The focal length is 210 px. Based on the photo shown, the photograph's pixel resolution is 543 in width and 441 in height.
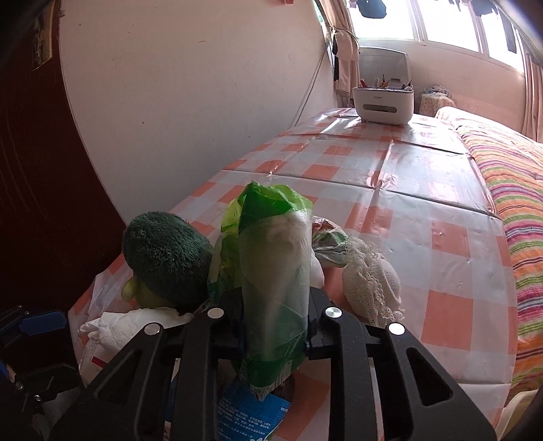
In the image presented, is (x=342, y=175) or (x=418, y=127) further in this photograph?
(x=418, y=127)

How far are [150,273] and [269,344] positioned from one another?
123 mm

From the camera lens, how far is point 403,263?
0.602 feet

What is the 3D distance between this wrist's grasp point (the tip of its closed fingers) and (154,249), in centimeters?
9.9

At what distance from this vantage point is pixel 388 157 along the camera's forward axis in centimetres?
36.5

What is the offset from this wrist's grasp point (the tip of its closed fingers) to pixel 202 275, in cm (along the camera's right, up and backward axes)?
(-5.9, -0.7, -3.3)

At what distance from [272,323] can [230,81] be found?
30.86 inches

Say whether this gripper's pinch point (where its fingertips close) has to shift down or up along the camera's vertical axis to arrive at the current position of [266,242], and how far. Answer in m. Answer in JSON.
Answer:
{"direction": "up", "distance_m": 0.029}

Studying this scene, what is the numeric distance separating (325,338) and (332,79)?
160.9 centimetres

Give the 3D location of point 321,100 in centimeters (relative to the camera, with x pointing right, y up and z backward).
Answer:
(31.0, 77.7, -113.3)

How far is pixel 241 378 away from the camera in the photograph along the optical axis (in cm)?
7.7

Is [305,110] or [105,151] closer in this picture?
[105,151]

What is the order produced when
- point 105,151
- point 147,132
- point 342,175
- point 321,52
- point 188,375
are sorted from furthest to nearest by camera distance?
point 321,52 → point 147,132 → point 105,151 → point 342,175 → point 188,375

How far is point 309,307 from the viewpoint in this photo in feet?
0.28

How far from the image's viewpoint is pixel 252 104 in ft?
2.39

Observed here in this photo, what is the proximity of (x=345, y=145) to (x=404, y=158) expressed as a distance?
14.9 centimetres

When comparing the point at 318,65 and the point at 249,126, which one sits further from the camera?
the point at 318,65

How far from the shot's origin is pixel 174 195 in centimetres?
58.5

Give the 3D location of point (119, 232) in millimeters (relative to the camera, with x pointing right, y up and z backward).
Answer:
(-281, -17, -308)

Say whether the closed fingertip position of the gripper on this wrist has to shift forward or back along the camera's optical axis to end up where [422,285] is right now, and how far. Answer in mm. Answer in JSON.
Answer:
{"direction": "forward", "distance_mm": 28}

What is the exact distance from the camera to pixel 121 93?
1.159 ft

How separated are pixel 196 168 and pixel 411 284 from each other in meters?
0.64

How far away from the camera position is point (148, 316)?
0.13 metres

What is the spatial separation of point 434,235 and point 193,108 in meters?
0.68

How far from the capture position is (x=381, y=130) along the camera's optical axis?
50.4 centimetres

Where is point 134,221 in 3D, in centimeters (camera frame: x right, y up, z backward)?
(-13.0, 0.2, -16.6)

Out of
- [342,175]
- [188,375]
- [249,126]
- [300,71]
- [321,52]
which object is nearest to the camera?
[188,375]
